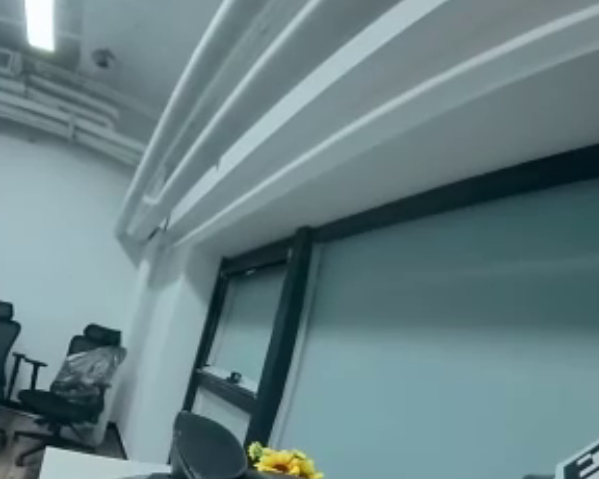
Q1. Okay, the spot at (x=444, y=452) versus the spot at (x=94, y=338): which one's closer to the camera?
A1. The spot at (x=444, y=452).

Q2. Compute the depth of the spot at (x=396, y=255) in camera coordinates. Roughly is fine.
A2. 1.2 m.

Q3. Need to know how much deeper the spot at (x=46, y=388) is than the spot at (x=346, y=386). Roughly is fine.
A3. 0.9 m.

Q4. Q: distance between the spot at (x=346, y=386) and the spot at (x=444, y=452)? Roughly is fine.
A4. 0.4 m.

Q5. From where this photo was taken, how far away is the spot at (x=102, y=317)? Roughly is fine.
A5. 2.6 m.

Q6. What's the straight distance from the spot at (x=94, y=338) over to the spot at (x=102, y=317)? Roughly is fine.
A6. 0.5 m.

